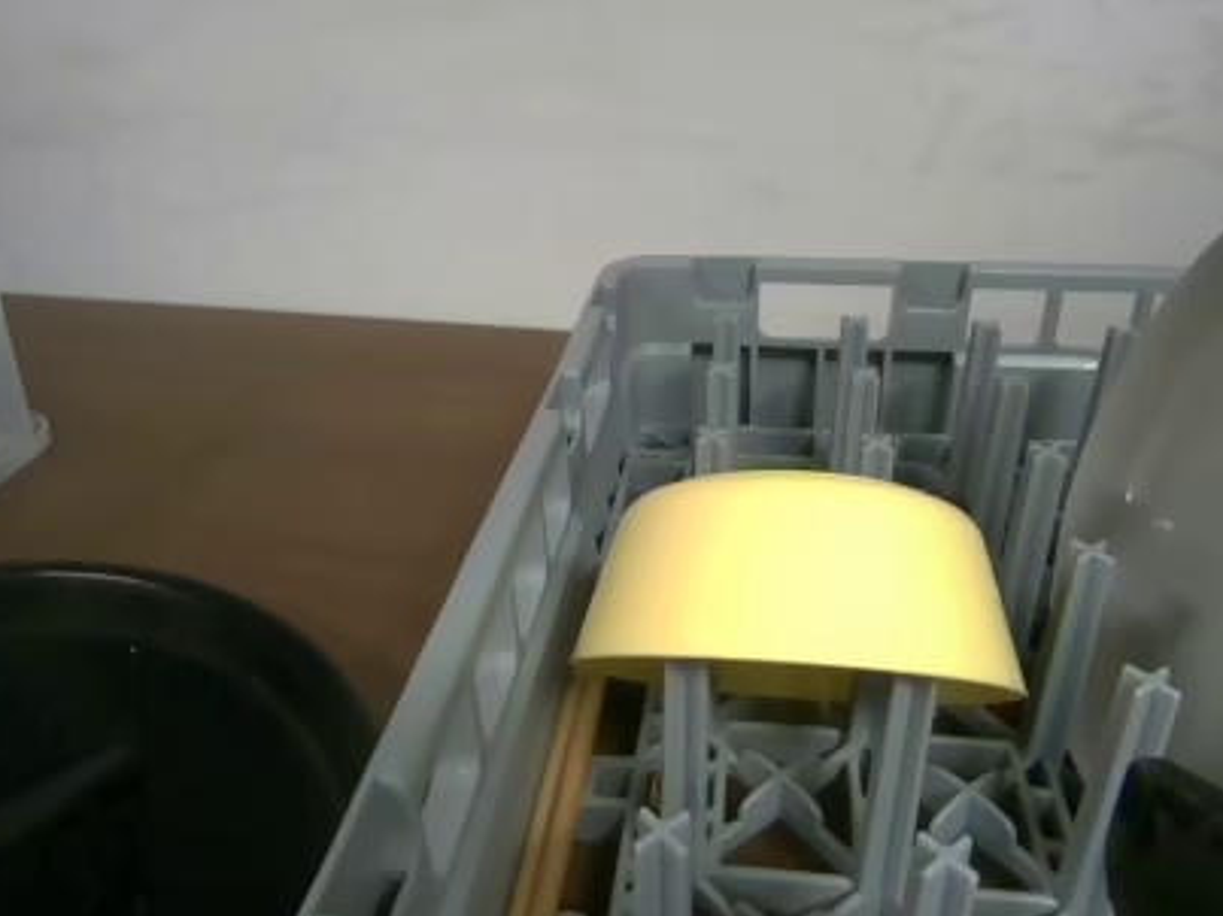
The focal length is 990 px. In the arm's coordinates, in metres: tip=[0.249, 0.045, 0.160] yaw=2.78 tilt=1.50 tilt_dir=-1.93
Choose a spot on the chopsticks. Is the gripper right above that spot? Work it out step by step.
Chopsticks: pixel (553, 814)
Where the gripper would land: below the image
Error right in the image ≈ -0.027 m
Error up in the image ≈ 0.131 m
Image right, in the arm's axes = (cos(yaw), sin(yaw)) = (cos(2.78), sin(2.78)) = (-0.935, 0.354)
Image up, in the arm's axes = (-sin(yaw), cos(yaw)) = (-0.354, -0.935)
Move = error right × image right + error up × image up = -0.027 × (-0.935, 0.354) + 0.131 × (-0.354, -0.935) = (-0.021, -0.132) m
Target = tip + move = (0.249, 0.045) + (-0.021, -0.132) = (0.228, -0.087) m
Distance to move = √((-0.021)² + (-0.132)²) = 0.134 m
Lined up (within 0.02 m)? 0.134 ≥ 0.02, so no
